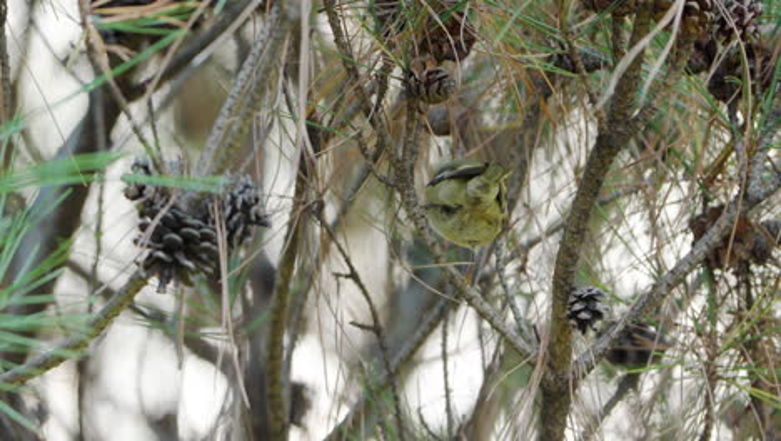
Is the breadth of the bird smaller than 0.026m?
no
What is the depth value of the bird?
0.865m
